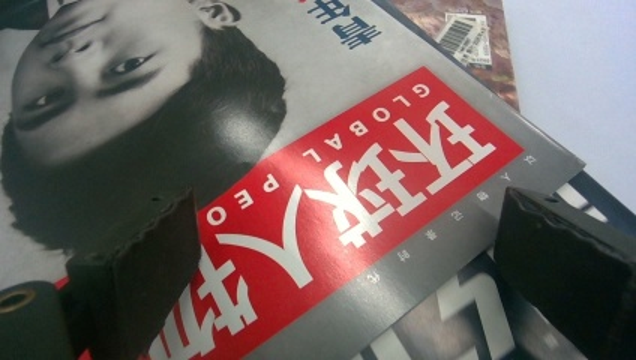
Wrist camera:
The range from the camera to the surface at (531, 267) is 0.072 metres.
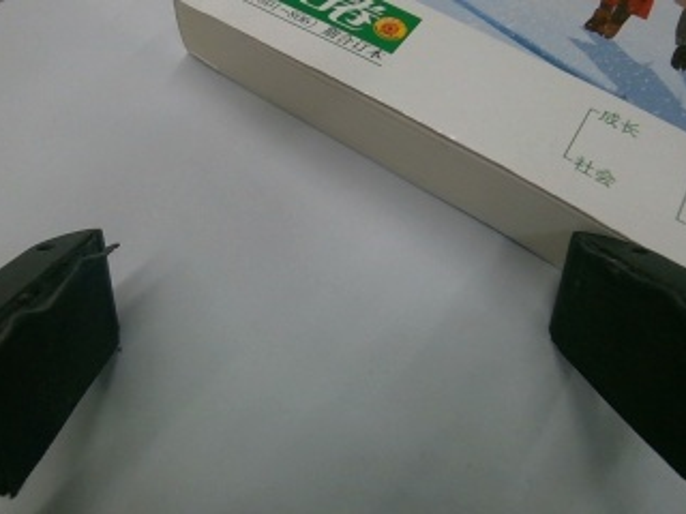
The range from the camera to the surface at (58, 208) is 0.103 metres.
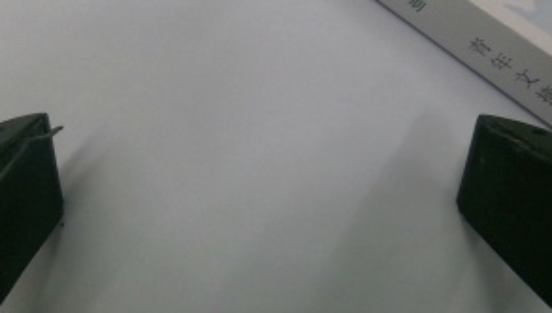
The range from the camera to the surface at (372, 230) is 0.098 metres.
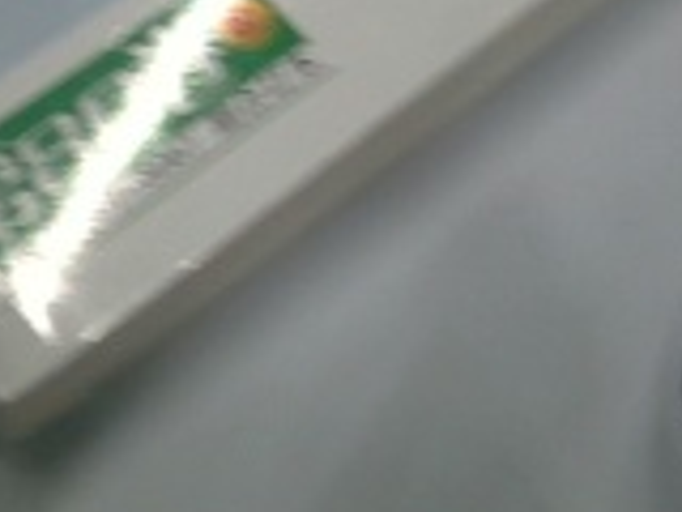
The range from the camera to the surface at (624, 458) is 0.122 metres.
